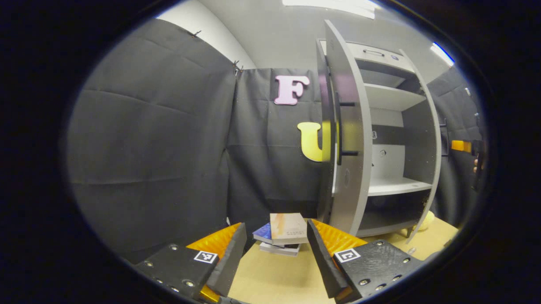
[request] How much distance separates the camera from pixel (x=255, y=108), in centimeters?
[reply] 100.8
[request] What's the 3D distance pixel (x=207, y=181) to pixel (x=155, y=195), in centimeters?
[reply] 36.0
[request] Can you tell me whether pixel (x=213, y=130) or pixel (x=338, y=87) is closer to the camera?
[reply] pixel (x=338, y=87)
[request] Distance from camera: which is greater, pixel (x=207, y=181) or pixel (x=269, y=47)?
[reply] pixel (x=269, y=47)
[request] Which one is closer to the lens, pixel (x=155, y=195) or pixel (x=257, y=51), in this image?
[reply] pixel (x=155, y=195)
